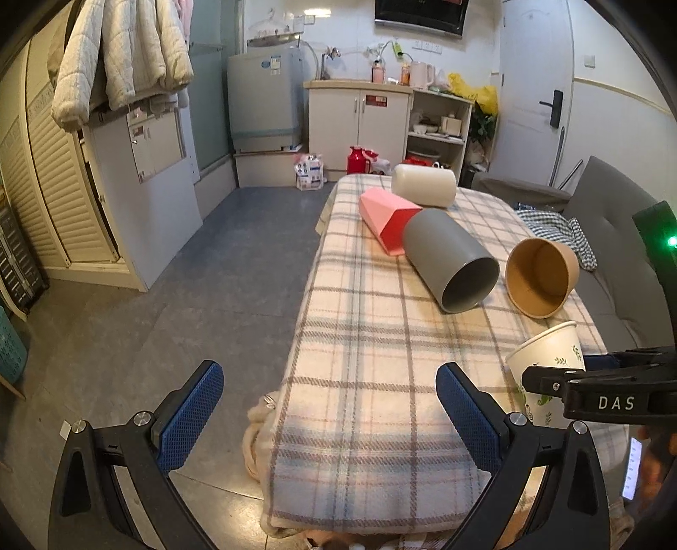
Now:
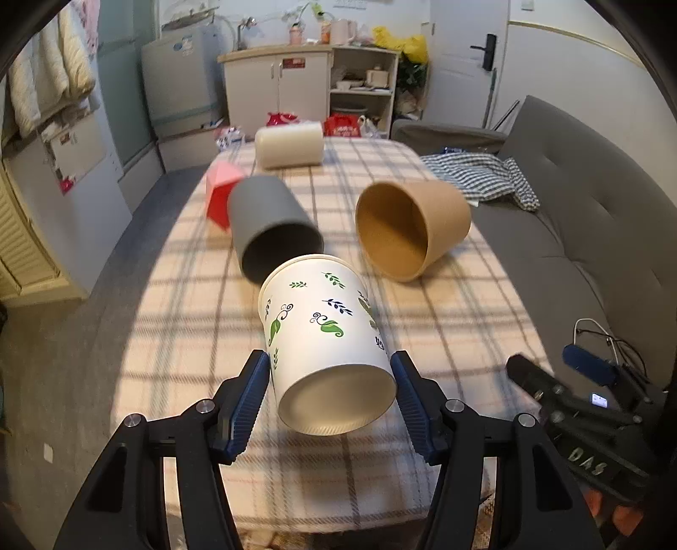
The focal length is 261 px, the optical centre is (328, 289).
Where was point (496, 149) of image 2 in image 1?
[561, 208]
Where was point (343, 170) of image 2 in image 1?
[466, 217]
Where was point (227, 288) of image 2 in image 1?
[408, 306]
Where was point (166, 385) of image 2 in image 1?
[361, 392]
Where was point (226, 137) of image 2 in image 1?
[305, 164]
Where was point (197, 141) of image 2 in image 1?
[275, 163]
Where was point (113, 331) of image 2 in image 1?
[172, 330]
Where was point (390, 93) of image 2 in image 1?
[463, 142]
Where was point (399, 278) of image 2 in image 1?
[534, 316]
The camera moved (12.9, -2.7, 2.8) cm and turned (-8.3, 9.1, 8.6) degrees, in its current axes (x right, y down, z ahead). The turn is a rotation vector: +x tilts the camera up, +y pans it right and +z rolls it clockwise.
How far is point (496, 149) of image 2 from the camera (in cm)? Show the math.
Match in image 1: (561, 208)
Lens distortion: too large to triangulate
Depth ≈ 87.6 cm
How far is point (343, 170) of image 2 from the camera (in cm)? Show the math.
Match in image 1: (466, 217)
Lens distortion: too large to triangulate
Depth ≈ 38.0 cm
